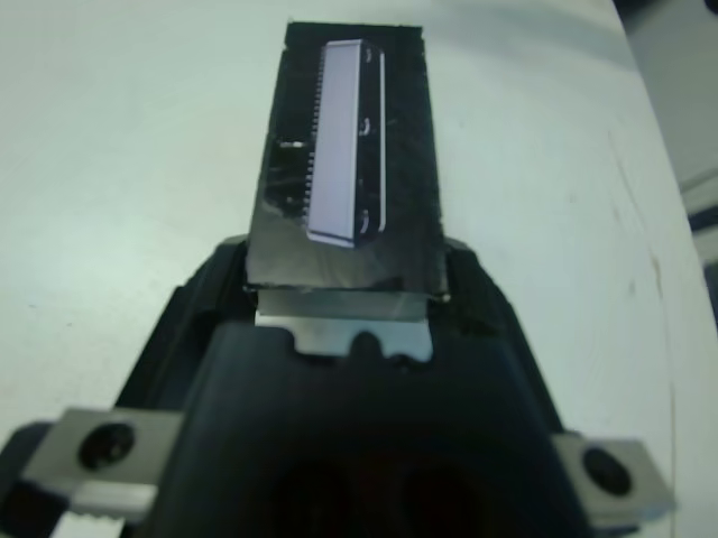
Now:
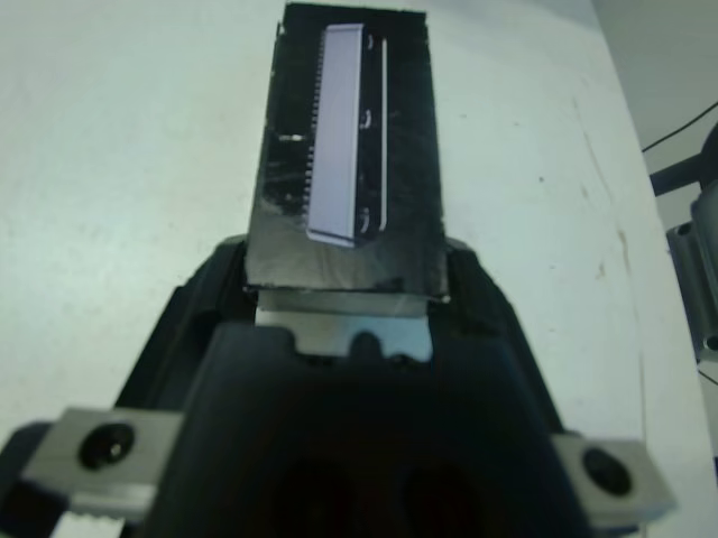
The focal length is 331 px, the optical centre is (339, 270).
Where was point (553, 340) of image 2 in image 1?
[580, 356]
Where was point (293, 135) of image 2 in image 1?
moved
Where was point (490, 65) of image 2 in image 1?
[524, 96]
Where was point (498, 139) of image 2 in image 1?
[529, 162]
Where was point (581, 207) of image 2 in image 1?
[613, 231]
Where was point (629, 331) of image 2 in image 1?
[661, 356]
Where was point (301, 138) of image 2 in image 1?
moved
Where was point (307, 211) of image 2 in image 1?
moved
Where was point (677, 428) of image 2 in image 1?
[707, 460]
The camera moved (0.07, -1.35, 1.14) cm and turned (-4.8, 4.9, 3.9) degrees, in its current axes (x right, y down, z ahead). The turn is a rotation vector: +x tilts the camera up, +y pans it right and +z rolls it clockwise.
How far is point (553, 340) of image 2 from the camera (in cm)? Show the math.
In image 1: (580, 356)
Lens distortion: small
With the camera's turn undone = (580, 356) rotated by (4.8, -4.9, -3.9) degrees = (540, 309)
Disparity in y = 309 - 340 = -31 px
Pixels from centre = 309 - 270 = 39 px
Depth = (focal length * move down - pixels from centre * move ahead) / disparity = (331 * (-1.35) - 39 * 1.14) / (-31) = (-446.85 - 44.46) / (-31) = -491.31 / (-31) = 15.8 cm
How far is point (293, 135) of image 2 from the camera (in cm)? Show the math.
In image 1: it moved, so can't triangulate
Estimated depth ~ 10.1 cm
